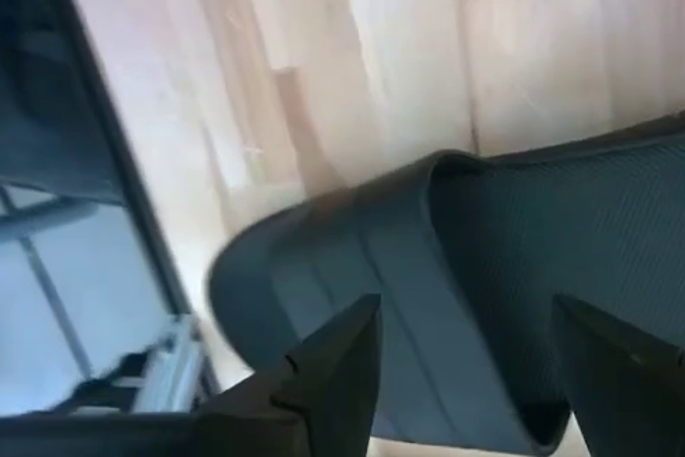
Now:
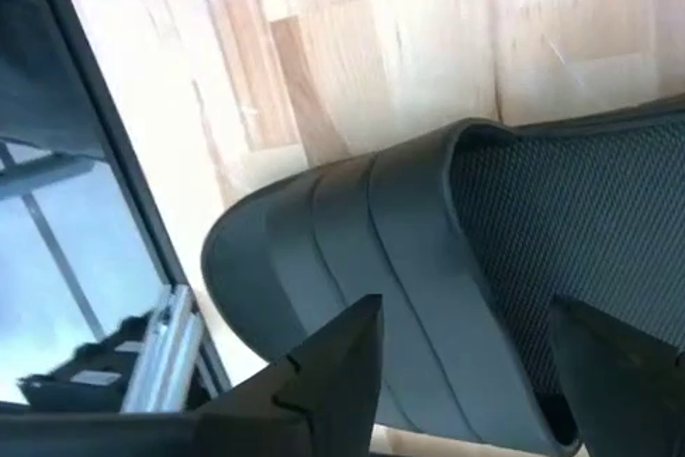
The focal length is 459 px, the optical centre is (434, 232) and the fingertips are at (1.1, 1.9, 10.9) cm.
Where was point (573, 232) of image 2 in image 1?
[543, 249]
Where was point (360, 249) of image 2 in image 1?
[352, 265]
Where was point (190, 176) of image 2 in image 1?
[197, 209]
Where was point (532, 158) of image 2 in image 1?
[501, 183]
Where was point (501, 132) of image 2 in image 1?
[472, 161]
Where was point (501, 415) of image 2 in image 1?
[484, 419]
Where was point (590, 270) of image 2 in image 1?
[564, 282]
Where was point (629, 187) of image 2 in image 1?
[589, 206]
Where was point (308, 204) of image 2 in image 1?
[305, 229]
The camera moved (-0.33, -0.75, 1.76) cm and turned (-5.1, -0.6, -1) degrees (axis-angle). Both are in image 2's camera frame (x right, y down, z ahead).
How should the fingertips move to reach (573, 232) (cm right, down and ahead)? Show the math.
Match in image 1: (543, 249)
Lens distortion: small
With the camera's turn undone = (543, 249) rotated by (5.1, 0.6, 1) degrees = (548, 210)
Disparity in x = 548 - 573 = -25 px
Pixels from centre = 548 - 434 = 114 px
Depth = (focal length * move right - pixels from centre * move ahead) / disparity = (459 * (-0.33) - 114 * 1.76) / (-25) = (-151.47 - 200.64) / (-25) = -352.11 / (-25) = 14.1 cm
Right of the camera = (x - centre x) * depth / focal length = (573 - 434) * 14.1 / 459 = 4.3 cm
Down from the camera = (y - centre y) * depth / focal length = (232 - 232) * 14.1 / 459 = 0.0 cm
Offset = (right, down, depth) - fingertips = (4.3, 0.0, 14.1) - (1.1, 1.9, 10.9) = (3.2, -1.9, 3.2) cm
Would the fingertips close on that exact spot? no
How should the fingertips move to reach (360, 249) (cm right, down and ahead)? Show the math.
Match in image 1: (352, 265)
Lens distortion: small
With the camera's turn undone = (352, 265) rotated by (5.1, 0.6, 1) degrees = (357, 223)
Disparity in y = 223 - 249 = -26 px
Pixels from centre = 223 - 232 = -9 px
Depth = (focal length * move down - pixels from centre * move ahead) / disparity = (459 * (-0.75) - (-9) * 1.76) / (-26) = (-344.25 - (-15.84)) / (-26) = -328.41 / (-26) = 12.6 cm
Right of the camera = (x - centre x) * depth / focal length = (360 - 434) * 12.6 / 459 = -2.0 cm
Down from the camera = (y - centre y) * depth / focal length = (249 - 232) * 12.6 / 459 = 0.5 cm
Offset = (right, down, depth) - fingertips = (-2.0, 0.5, 12.6) - (1.1, 1.9, 10.9) = (-3.1, -1.4, 1.7) cm
Would the fingertips close on that exact spot? no
